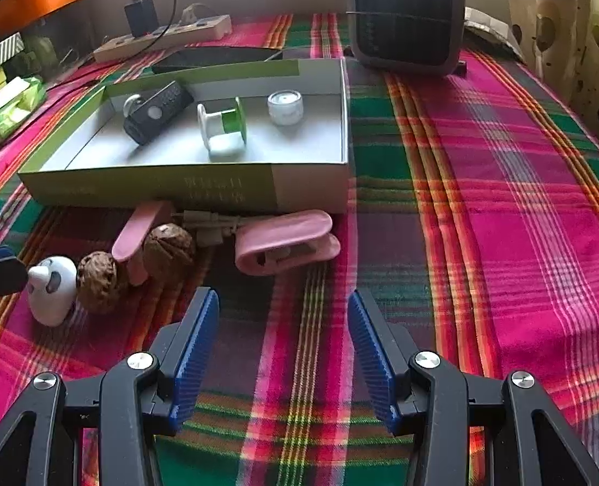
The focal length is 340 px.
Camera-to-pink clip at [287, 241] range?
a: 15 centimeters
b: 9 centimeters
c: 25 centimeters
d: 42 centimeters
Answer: a: 15 centimeters
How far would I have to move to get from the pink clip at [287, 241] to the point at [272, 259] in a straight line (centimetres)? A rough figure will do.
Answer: 2 centimeters
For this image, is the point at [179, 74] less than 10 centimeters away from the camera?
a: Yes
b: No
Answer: b: No
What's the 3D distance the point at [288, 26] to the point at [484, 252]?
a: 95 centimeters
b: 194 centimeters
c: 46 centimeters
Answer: c: 46 centimeters
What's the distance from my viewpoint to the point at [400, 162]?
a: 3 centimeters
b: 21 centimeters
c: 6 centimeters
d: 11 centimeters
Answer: b: 21 centimeters
